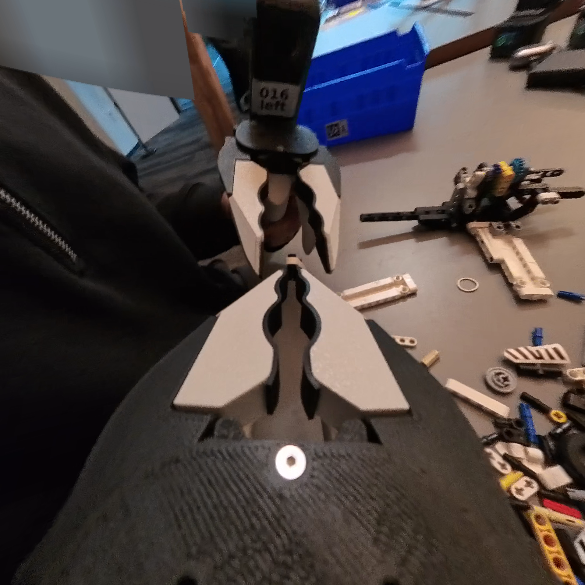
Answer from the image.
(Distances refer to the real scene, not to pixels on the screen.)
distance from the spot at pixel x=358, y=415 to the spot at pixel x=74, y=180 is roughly 24.4 cm
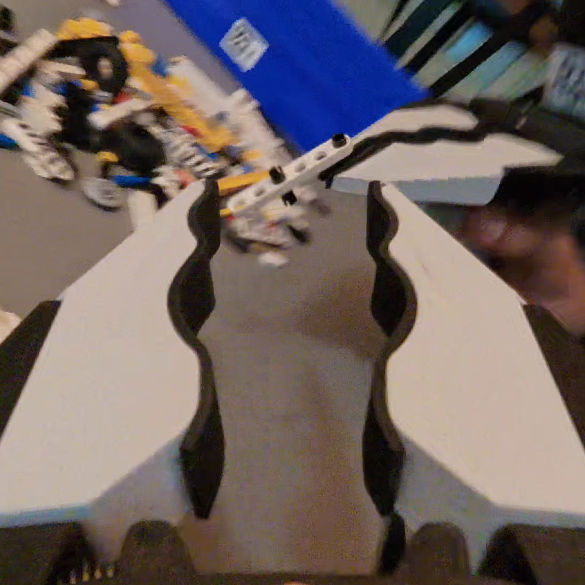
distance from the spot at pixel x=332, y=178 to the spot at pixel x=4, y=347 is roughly 12.9 cm
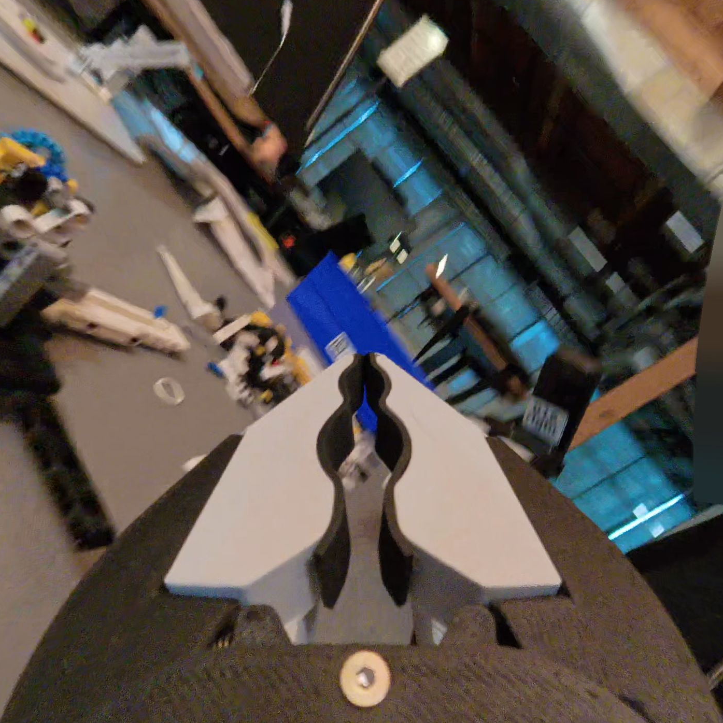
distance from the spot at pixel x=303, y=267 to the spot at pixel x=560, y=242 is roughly 341.5 cm
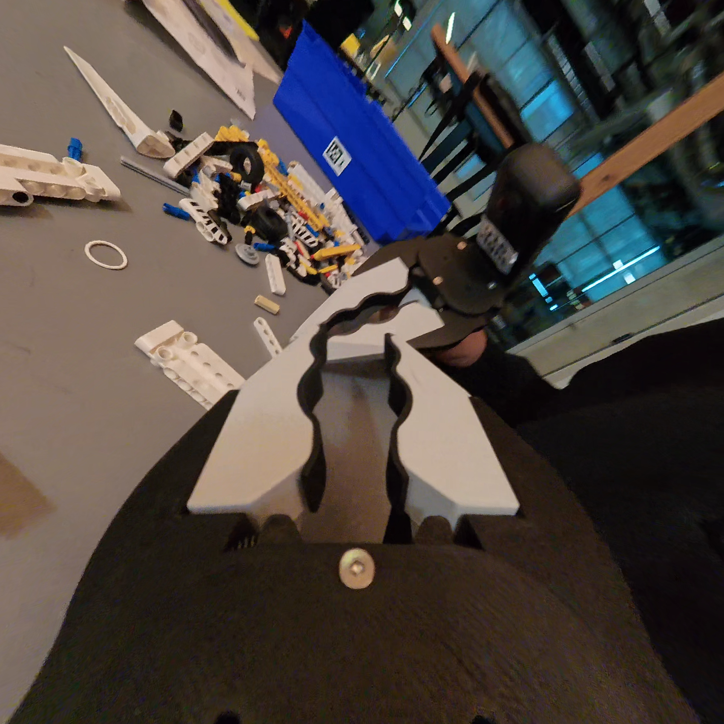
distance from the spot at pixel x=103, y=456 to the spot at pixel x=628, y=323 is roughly 396.1 cm
